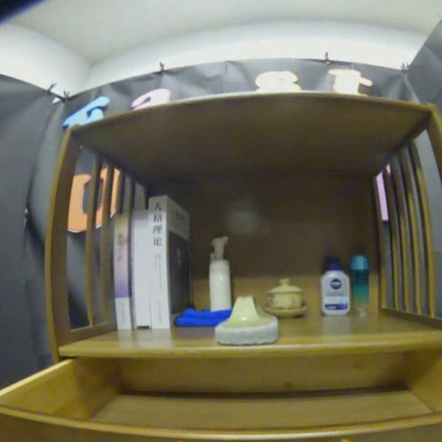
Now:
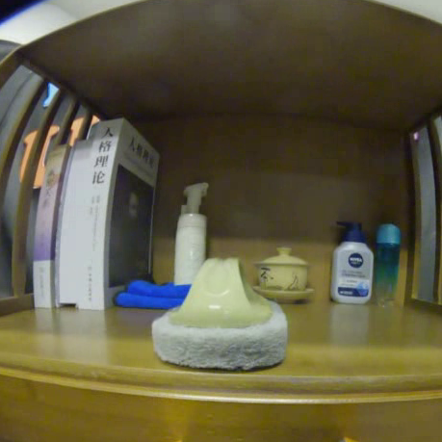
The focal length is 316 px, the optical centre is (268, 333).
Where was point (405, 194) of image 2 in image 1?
[372, 229]
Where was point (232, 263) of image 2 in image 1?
[248, 296]
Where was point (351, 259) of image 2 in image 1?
[333, 283]
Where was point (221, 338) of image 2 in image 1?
[247, 331]
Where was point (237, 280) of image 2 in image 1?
[251, 305]
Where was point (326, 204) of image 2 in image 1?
[314, 243]
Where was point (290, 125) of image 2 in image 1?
[281, 185]
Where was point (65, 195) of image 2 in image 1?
[134, 253]
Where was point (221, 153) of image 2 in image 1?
[234, 212]
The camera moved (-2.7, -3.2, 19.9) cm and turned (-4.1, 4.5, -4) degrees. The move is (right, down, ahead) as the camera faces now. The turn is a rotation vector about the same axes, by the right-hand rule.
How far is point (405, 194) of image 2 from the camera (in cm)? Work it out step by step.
Match in image 1: (372, 229)
Lens distortion: too large to triangulate
Depth ≈ 44.4 cm
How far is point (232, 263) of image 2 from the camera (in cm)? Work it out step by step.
Match in image 1: (248, 296)
Lens distortion: too large to triangulate
Depth ≈ 17.6 cm
